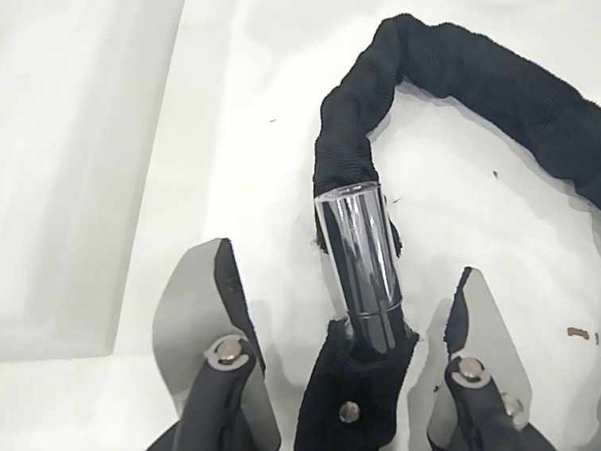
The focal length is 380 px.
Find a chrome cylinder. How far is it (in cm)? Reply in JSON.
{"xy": [352, 215], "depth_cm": 11.0}
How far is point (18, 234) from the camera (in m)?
0.124
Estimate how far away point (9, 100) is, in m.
0.158
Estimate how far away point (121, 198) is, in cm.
16.2
